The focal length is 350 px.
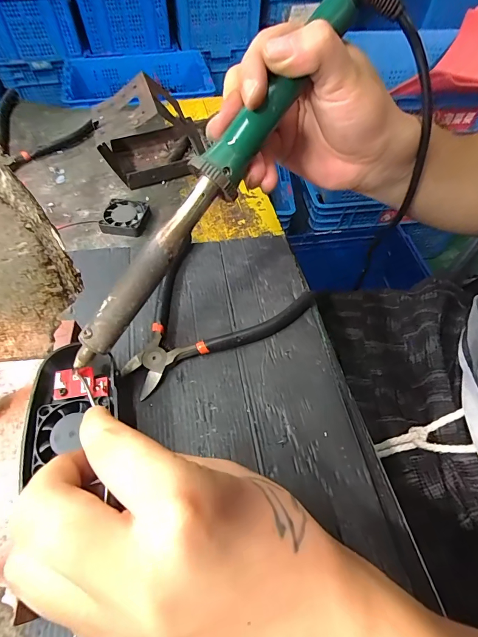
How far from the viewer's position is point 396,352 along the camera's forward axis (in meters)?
0.40

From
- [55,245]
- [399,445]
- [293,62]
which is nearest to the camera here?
[293,62]

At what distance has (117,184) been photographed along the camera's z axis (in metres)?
0.38

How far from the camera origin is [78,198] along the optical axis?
368mm

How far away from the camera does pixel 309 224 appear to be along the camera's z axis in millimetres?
1076

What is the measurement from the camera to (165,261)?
0.20m

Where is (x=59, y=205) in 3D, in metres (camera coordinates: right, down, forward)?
(-0.187, -0.118, 0.363)

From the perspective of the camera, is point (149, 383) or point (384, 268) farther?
point (384, 268)

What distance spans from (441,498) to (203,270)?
0.969ft

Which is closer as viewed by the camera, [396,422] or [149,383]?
[149,383]

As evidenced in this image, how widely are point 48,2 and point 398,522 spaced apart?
6.313ft

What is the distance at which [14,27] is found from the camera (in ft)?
4.37

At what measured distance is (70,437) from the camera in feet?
0.64

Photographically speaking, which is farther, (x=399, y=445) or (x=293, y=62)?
(x=399, y=445)

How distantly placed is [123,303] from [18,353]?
79 mm

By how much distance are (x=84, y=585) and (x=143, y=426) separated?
5.04 inches

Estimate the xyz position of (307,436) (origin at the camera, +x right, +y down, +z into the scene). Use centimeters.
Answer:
(4.5, 7.9, 23.1)

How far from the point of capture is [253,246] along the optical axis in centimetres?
33.0

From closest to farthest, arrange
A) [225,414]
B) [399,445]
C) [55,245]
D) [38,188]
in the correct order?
[55,245] → [225,414] → [399,445] → [38,188]

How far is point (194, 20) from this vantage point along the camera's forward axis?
58.47 inches

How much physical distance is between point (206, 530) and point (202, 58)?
6.396 feet

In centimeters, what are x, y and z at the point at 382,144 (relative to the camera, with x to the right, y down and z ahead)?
(9.2, -11.2, 22.4)

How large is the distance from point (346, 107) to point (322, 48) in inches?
1.35
